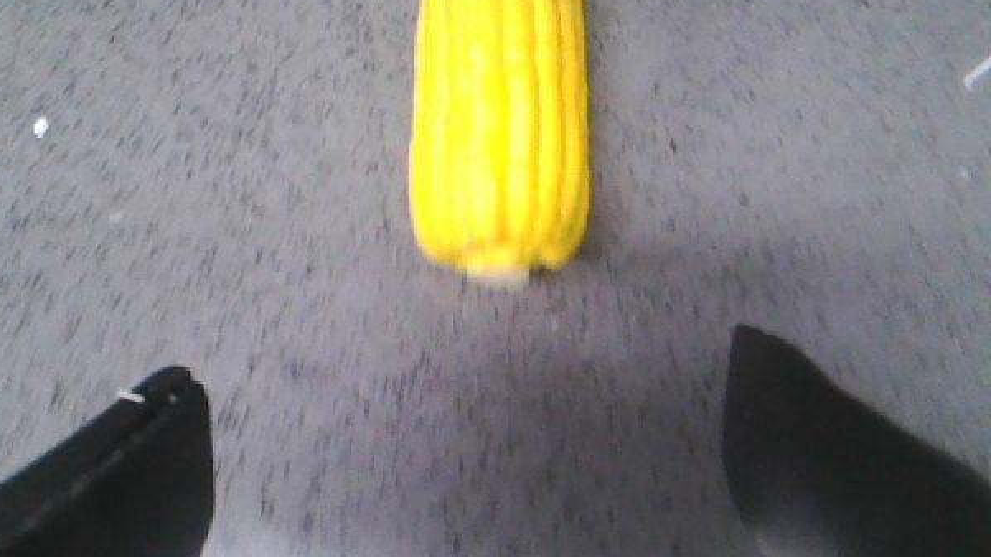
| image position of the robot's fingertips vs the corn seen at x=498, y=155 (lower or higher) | lower |
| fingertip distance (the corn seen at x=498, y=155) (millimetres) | 110 |
